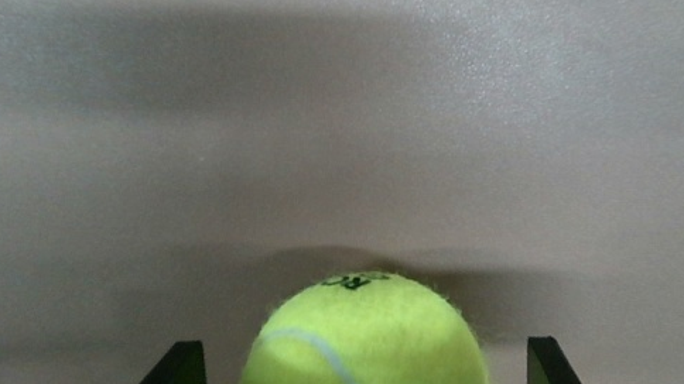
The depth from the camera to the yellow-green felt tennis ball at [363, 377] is 5 inches.
